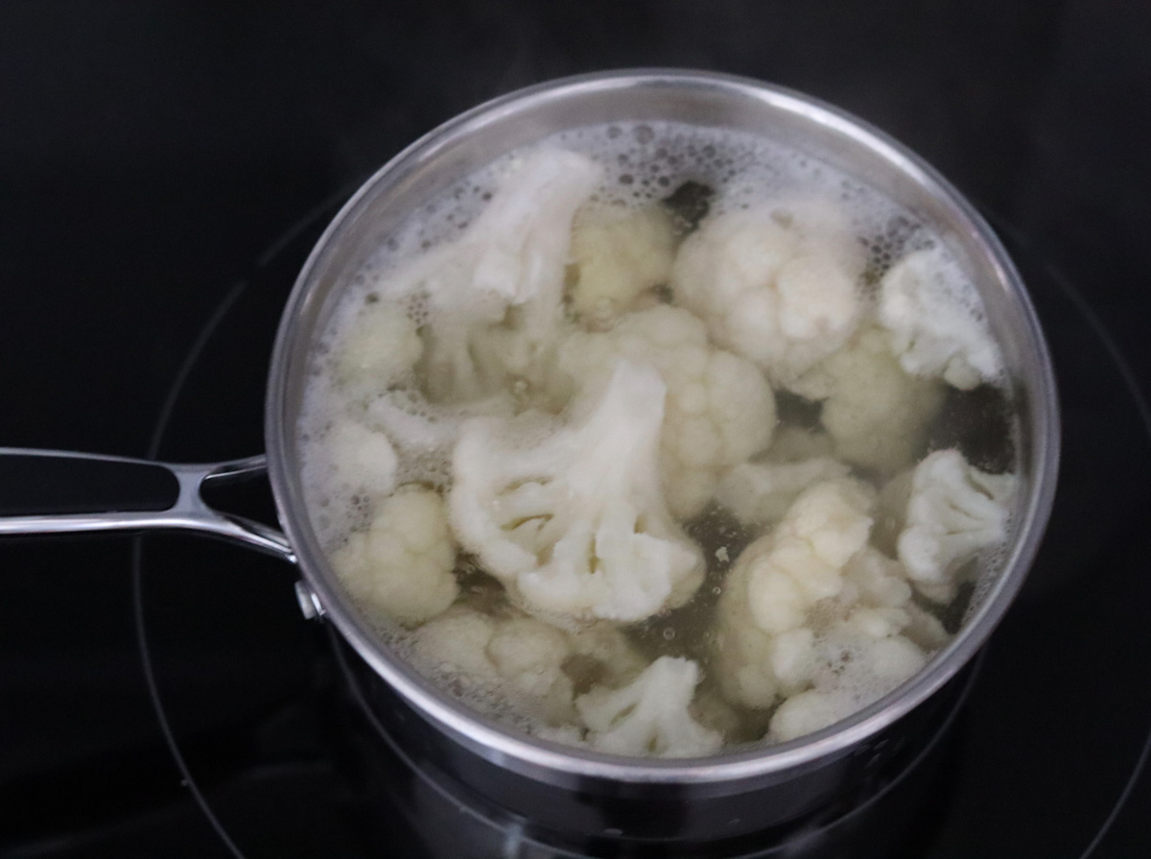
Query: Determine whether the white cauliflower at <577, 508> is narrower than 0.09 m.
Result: yes
